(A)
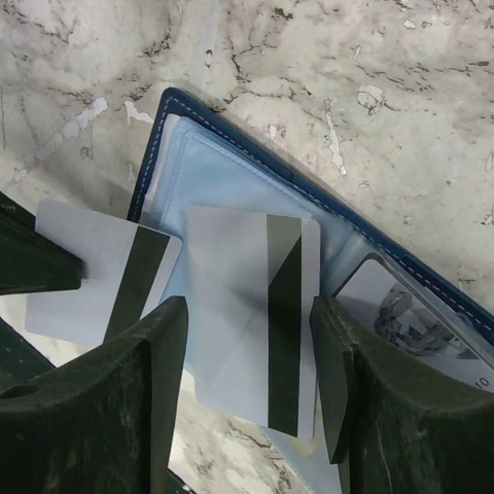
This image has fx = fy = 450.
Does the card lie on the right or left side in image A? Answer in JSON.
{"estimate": "left"}
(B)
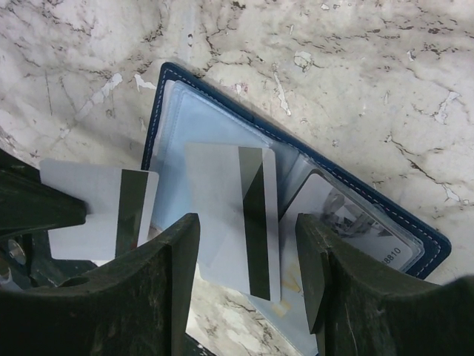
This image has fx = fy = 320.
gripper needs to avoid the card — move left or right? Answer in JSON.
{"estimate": "right"}
